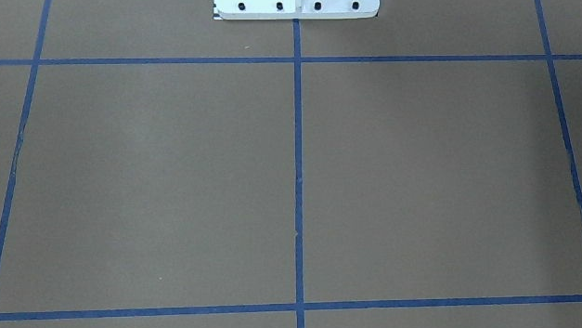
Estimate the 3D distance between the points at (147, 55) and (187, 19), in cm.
9.0
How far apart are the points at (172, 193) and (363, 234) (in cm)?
27.1
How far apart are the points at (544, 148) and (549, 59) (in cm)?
16.3
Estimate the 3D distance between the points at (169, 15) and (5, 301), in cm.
50.0
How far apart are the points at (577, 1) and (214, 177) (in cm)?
67.2
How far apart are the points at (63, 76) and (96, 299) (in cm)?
36.3
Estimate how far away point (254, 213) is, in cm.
88.5
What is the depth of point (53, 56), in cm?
97.5
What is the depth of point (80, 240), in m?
0.856
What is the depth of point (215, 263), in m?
0.851
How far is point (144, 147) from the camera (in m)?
0.922
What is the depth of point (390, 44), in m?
1.017
